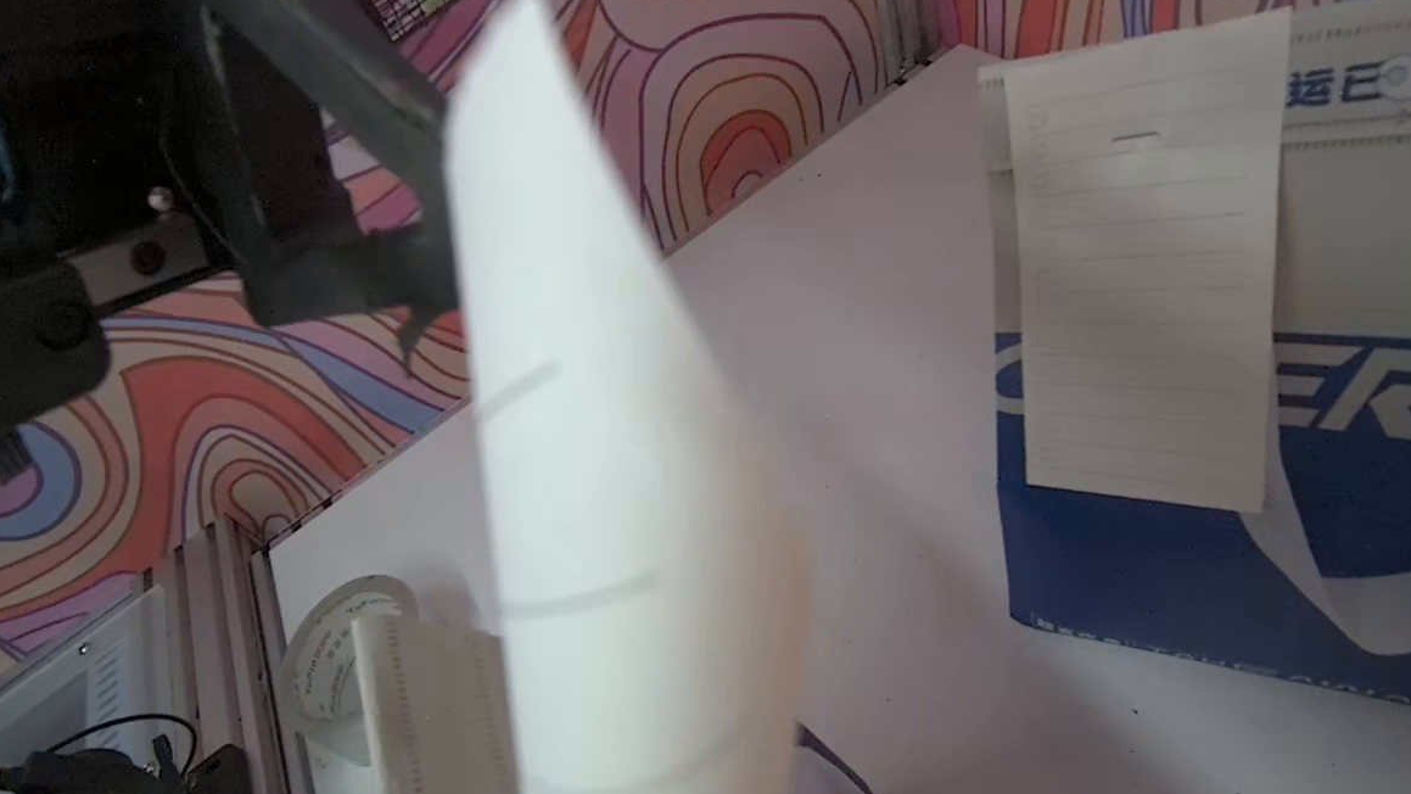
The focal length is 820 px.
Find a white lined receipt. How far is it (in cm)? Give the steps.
Pixel: (1149, 121)
Endpoints: (1126, 495), (1148, 37)
Span in the image = √((1148 − 1126)² + (495 − 37)²) = 459 px
Physical span ≈ 14.1 cm
Depth = focal length × physical span ÷ span in the image = 820 × 14.1 ÷ 459 = 25.2 cm
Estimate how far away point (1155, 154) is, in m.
0.252
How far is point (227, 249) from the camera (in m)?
0.154
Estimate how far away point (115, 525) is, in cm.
64.4
